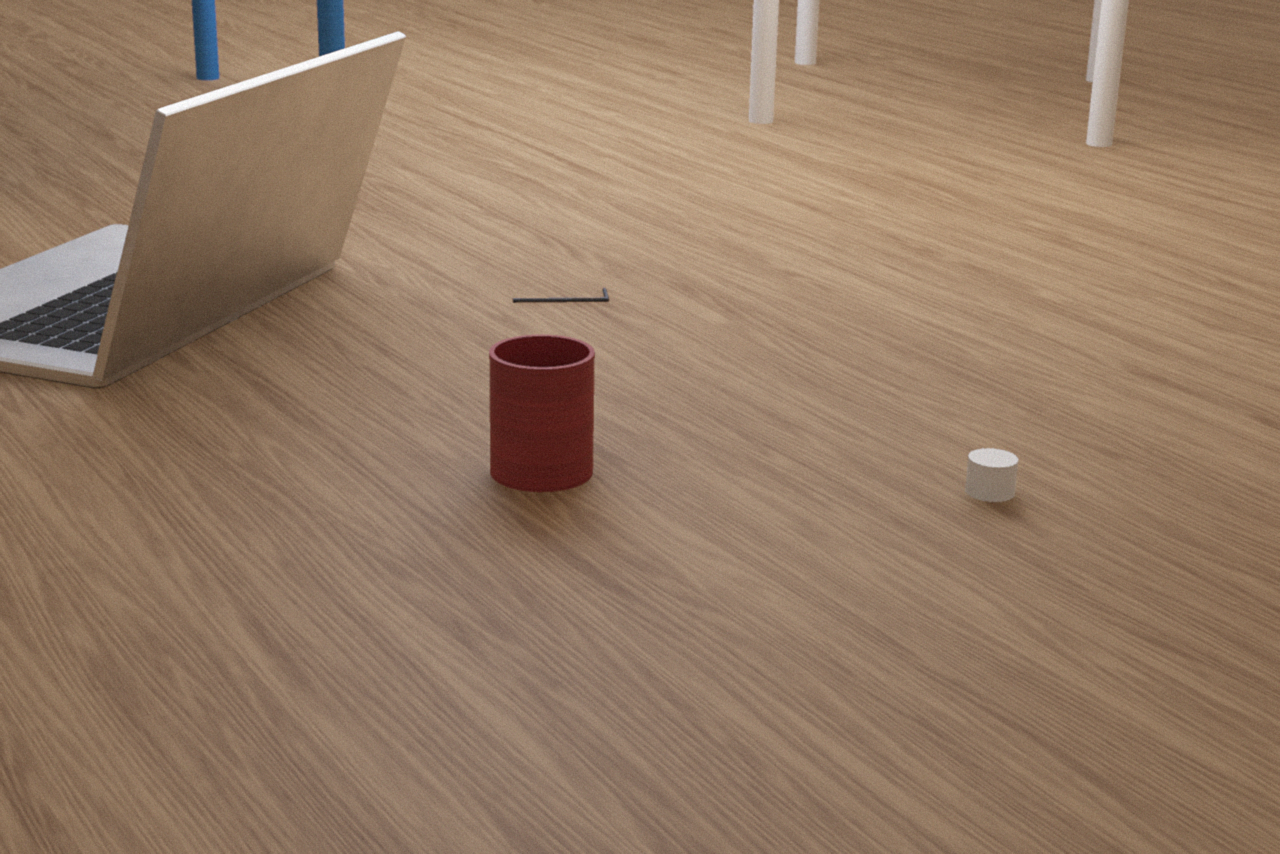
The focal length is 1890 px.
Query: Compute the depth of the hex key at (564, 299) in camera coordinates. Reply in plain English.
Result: 1.52 m, roughly.
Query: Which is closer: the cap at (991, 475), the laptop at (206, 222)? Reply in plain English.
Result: Closer: the cap
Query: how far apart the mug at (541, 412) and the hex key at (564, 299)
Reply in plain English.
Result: Around 0.39 m, point to point.
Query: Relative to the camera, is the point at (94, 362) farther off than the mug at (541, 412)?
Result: yes
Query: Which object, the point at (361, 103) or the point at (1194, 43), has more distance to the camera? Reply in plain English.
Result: That would be the point at (1194, 43).
